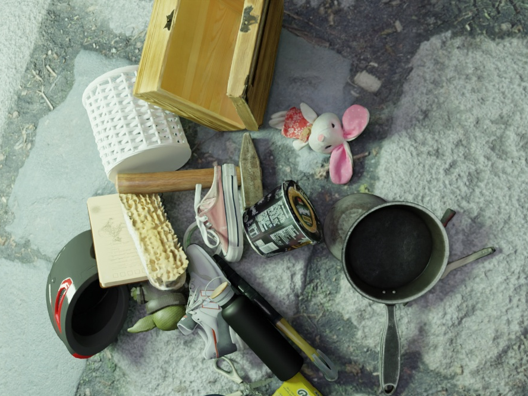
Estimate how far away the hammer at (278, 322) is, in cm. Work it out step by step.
Edges: (214, 254), (337, 379)
True size across the view ≈ 33.8 cm
Size in pixels = sqrt((337 - 214)^2 + (379 - 254)^2) = 175 px
Focal length ≈ 550 px
Distance from the camera = focal length * true size / size in pixels = 550 * 33.8 / 175 = 106.2 cm
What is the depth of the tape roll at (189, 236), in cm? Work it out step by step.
Edges: (191, 223), (219, 254)
True size across the view ≈ 8.9 cm
Size in pixels = sqrt((219 - 191)^2 + (254 - 223)^2) = 42 px
Distance from the camera = focal length * true size / size in pixels = 550 * 8.9 / 42 = 116.5 cm
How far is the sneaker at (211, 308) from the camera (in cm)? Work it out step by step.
Edges: (198, 244), (211, 359)
True size across the view ≈ 22.9 cm
Size in pixels = sqrt((211 - 198)^2 + (359 - 244)^2) = 116 px
Distance from the camera = focal length * true size / size in pixels = 550 * 22.9 / 116 = 108.6 cm
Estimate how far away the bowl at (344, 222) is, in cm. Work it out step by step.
Edges: (376, 195), (331, 253)
True size across the view ≈ 13.8 cm
Size in pixels = sqrt((376 - 331)^2 + (253 - 195)^2) = 73 px
Distance from the camera = focal length * true size / size in pixels = 550 * 13.8 / 73 = 104.0 cm
